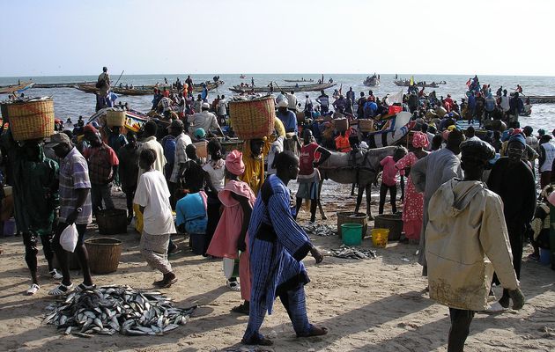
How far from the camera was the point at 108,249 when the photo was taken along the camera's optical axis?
7.07 metres

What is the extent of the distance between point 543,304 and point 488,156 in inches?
119

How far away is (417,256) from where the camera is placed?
8.22 meters

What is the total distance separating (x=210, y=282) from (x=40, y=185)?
86.4 inches

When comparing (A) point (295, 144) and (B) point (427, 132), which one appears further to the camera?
(B) point (427, 132)

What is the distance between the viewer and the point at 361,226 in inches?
346

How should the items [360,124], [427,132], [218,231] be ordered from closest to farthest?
[218,231] → [427,132] → [360,124]

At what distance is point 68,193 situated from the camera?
19.5 feet

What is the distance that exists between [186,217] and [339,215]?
8.34ft

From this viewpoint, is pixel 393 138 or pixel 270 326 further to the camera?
pixel 393 138

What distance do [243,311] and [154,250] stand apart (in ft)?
4.44

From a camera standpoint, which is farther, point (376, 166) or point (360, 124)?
point (360, 124)

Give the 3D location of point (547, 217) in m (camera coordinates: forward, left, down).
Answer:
(7.81, -3.58, 0.56)

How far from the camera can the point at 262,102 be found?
7.36 m

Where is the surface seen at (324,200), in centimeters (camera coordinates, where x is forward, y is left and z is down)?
(1338, -107, 55)

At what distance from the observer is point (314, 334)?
202 inches

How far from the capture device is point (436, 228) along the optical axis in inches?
157

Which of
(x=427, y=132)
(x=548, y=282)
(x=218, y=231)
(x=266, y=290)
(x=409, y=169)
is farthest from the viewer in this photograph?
(x=427, y=132)

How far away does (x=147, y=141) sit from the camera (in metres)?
8.50

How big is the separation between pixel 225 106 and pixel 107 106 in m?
9.46

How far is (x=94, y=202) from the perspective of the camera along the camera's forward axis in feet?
31.2

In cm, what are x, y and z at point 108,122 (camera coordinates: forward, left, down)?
(1109, 318, -100)

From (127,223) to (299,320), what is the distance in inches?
206
